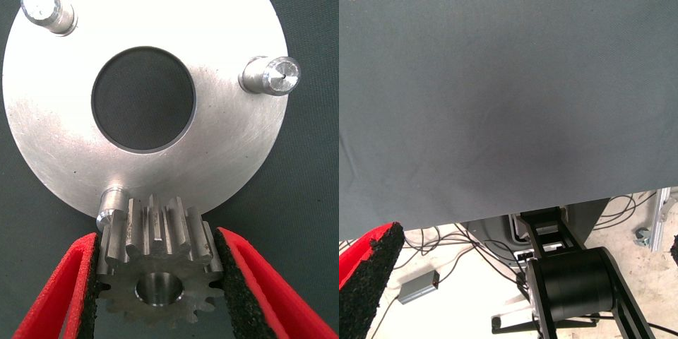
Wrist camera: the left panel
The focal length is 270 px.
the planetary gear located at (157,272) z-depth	8.7 cm
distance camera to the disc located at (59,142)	13.7 cm
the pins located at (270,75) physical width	1.4 cm
